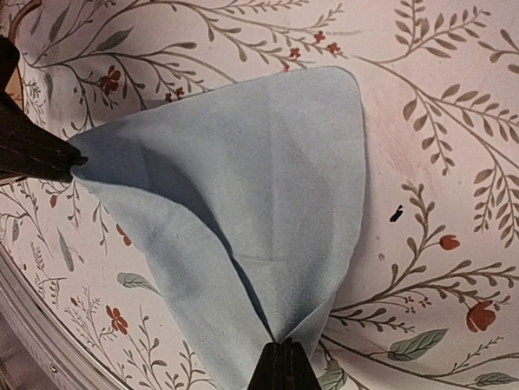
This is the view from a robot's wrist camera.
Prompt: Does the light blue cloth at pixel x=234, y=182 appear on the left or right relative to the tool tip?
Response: Left.

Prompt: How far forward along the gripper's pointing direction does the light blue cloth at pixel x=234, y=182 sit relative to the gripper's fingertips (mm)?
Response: 33 mm.

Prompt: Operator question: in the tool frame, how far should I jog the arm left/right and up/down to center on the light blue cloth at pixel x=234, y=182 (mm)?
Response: Left: 17 mm; up: 50 mm.

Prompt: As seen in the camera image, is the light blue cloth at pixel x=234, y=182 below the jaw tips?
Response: No.

